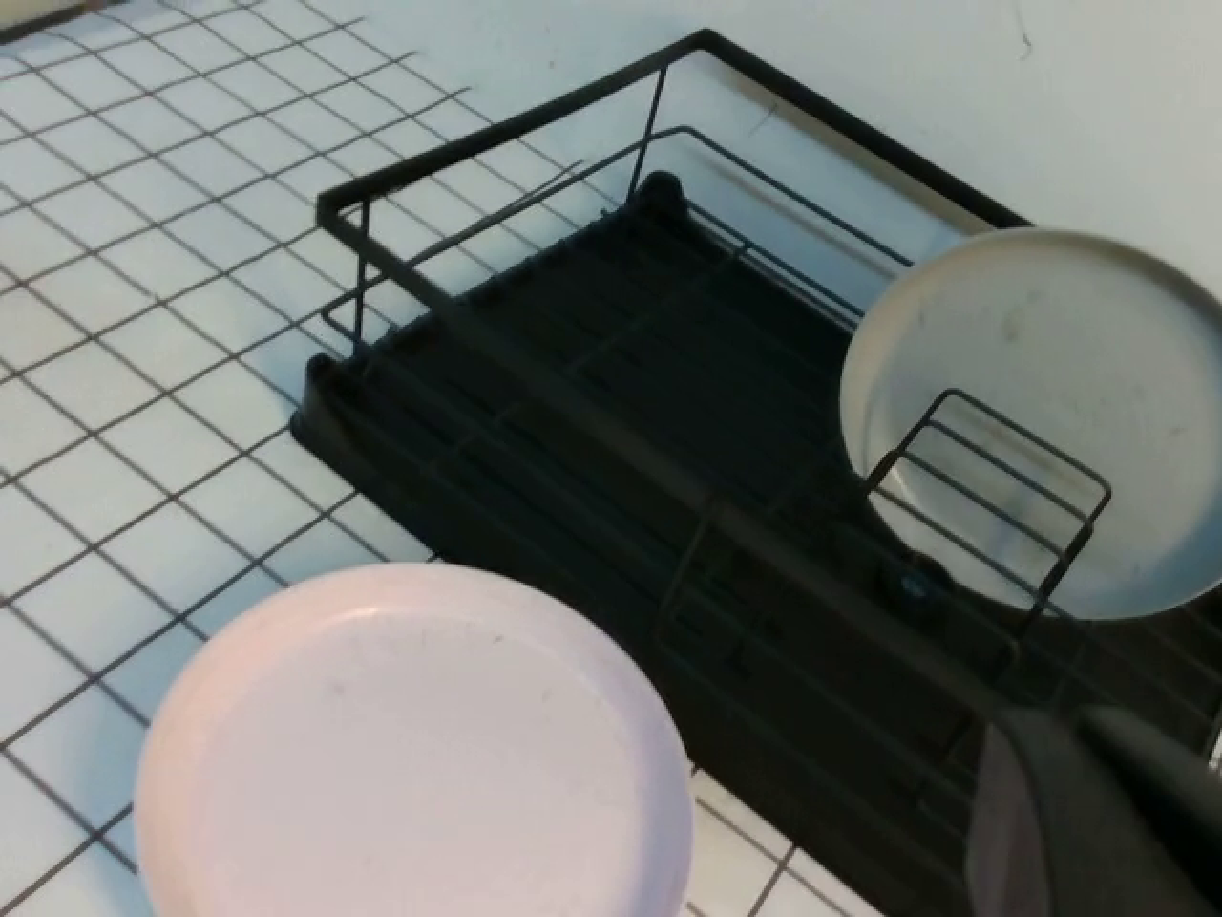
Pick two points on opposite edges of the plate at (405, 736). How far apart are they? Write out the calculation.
Physical span: about 19.7 cm
Edge pixels: (147, 740), (678, 740)
Span in the image = 678 - 147 = 531 px
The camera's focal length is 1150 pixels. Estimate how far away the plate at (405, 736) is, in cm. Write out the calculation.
Distance = focal length * physical span / span in the image = 1150 * 19.7 / 531 = 42.7 cm
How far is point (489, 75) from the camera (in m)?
0.829
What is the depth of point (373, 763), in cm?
43.3
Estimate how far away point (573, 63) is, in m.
0.792
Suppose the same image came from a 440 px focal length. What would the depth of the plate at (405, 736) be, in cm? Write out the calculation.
Distance = focal length * physical span / span in the image = 440 * 19.7 / 531 = 16.3 cm
